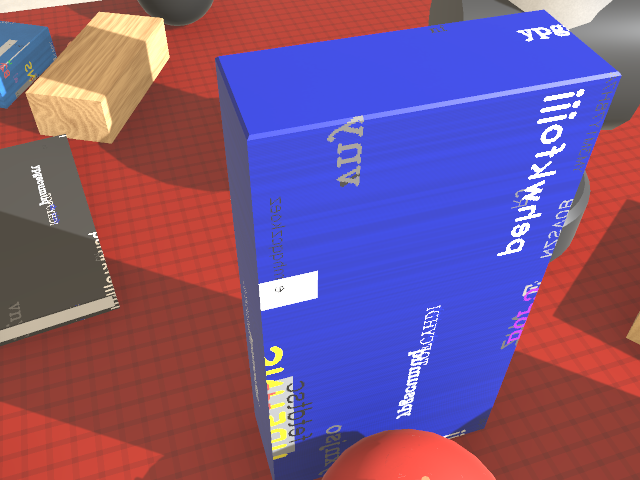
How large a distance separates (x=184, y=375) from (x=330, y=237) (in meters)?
0.163

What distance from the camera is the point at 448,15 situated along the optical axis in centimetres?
29.5

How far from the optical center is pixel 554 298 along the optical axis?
34.0 cm

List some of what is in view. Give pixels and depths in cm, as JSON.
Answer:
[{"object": "box", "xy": [399, 219], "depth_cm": 17.2}]

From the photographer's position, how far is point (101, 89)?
0.414 metres

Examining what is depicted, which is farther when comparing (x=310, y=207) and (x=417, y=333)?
(x=417, y=333)

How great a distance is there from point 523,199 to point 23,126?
1.215ft

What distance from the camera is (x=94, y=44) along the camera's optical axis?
1.490 ft

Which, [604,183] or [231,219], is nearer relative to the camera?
[231,219]

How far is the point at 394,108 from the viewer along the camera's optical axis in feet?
0.484

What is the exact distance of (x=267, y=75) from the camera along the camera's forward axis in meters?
0.157

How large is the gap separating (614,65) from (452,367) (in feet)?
0.487

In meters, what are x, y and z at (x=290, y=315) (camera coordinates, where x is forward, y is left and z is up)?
(0.187, 0.009, -0.022)

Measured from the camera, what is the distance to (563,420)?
0.290m

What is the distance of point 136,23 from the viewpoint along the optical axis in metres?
0.477

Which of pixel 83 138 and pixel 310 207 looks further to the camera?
pixel 83 138

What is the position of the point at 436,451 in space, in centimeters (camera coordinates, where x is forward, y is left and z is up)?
(21.3, -3.8, -7.0)

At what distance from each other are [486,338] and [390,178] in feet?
0.314
